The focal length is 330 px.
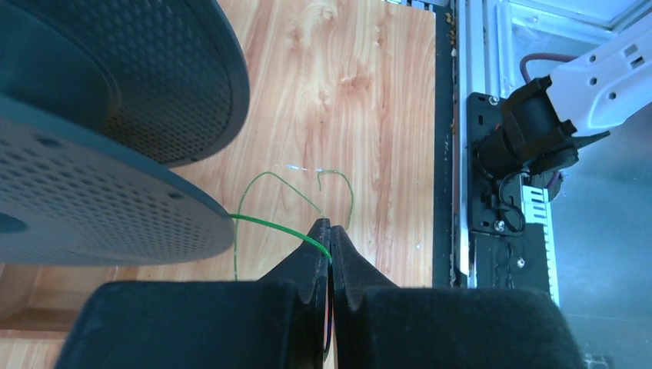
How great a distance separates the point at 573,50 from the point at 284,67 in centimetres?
47.5

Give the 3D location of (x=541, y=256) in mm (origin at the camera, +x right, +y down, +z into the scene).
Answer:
(264, 86, 414)

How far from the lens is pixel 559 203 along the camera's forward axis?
444 millimetres

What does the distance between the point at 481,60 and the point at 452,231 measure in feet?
0.892

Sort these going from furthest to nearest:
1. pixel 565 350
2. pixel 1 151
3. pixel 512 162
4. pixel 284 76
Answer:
pixel 284 76 > pixel 512 162 > pixel 1 151 > pixel 565 350

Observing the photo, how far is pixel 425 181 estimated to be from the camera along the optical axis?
1.383 ft

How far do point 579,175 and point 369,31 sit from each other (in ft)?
1.189

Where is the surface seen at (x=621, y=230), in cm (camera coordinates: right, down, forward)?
(39.6, 5.8, 44.8)

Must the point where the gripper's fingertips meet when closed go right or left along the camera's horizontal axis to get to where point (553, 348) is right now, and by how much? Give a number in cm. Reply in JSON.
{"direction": "right", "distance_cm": 2.1}

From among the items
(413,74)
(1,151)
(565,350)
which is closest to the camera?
(565,350)

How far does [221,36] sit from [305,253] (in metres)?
0.077

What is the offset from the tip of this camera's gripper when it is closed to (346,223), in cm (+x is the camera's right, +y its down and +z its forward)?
(1.8, 2.3, 23.8)

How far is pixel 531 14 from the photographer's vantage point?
21.48 inches

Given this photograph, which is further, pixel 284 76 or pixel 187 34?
pixel 284 76

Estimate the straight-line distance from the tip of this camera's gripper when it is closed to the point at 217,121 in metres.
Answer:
0.071

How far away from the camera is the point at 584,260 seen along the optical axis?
42.4cm

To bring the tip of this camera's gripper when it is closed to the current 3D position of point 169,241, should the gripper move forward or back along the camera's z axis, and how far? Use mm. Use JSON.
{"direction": "back", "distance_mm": 33}

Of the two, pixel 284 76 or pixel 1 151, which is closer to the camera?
pixel 1 151

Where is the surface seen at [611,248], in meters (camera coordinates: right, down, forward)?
(0.372, 0.081, 0.436)

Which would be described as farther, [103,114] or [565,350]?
[103,114]

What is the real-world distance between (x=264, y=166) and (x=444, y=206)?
231 millimetres

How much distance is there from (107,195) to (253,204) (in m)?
0.295

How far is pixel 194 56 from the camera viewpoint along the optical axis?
0.117m

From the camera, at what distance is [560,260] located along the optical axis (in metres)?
0.418

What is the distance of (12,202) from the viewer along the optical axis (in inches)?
3.41

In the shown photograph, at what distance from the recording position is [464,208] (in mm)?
419

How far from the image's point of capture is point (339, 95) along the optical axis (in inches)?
17.23
